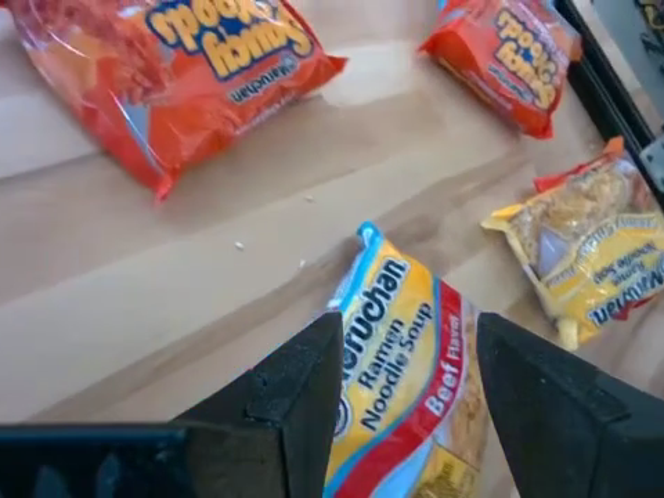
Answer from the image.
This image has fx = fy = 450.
> To retreat from the orange-red Maruchan packet at (170, 71), should a gripper at the image's centre head right or left in the picture?
Right
> An arrow drawn on the photo from the orange-red Maruchan packet at (170, 71) to the yellow packet at (592, 241) points which way horizontally, right or left?
Right
> To set a block down between the beef packet at (414, 415) and the yellow packet at (592, 241) in the image, which side of the yellow packet at (592, 241) should it go on, right or left?
Left
> If this were one lens of a stereo pair, which would show the larger disparity between left and right images: the yellow packet at (592, 241) or the beef packet at (414, 415)?
The beef packet
> Under the rule 'ignore the beef packet at (414, 415) unless it is the farther of it and the yellow packet at (592, 241) from the lens', is the beef packet at (414, 415) ignored?
Yes
